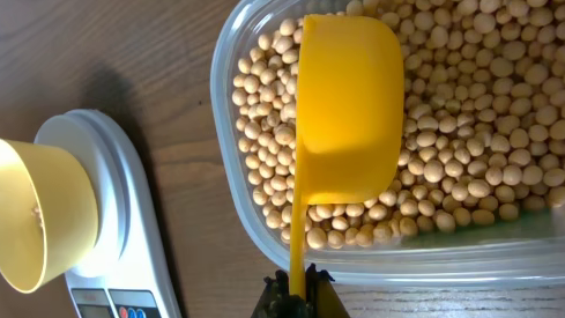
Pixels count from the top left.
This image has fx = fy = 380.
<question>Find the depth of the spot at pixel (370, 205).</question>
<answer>The camera is 14.1 centimeters from the spot at pixel (370, 205).</answer>
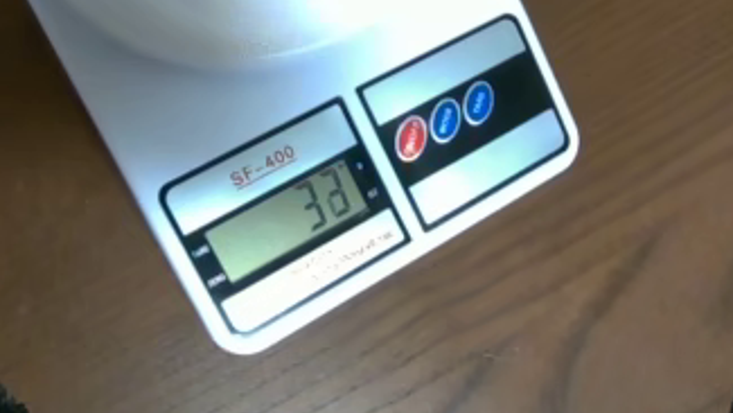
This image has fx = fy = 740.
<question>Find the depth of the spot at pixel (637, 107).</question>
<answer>The camera is 29.9 centimeters from the spot at pixel (637, 107).</answer>
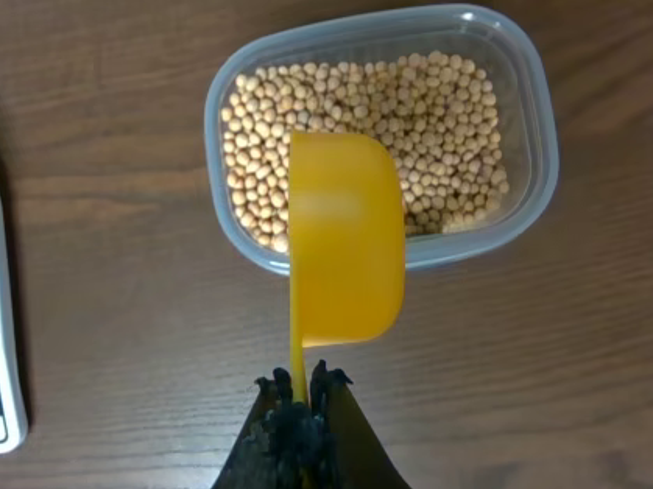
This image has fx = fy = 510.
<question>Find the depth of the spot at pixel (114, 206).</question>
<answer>The camera is 31.2 centimeters from the spot at pixel (114, 206).</answer>
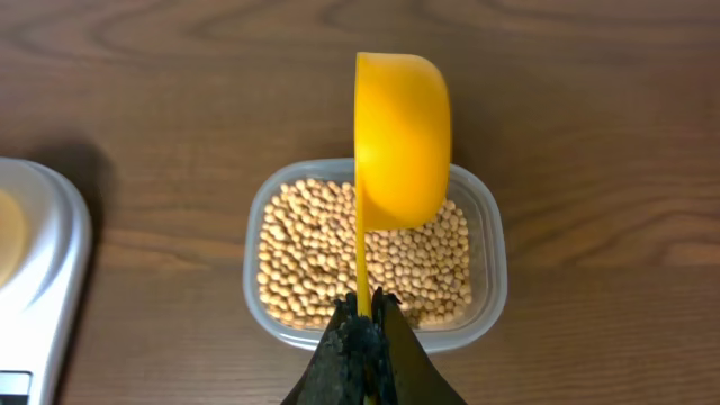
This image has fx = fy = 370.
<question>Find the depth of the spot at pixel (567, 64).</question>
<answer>The camera is 35.4 centimeters from the spot at pixel (567, 64).</answer>
